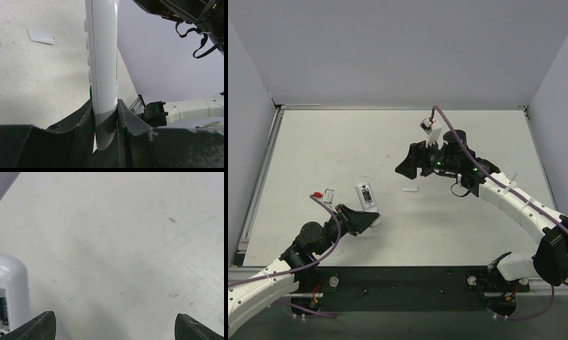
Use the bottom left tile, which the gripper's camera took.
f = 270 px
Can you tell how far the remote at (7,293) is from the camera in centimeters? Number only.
22.9
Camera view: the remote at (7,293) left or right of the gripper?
left
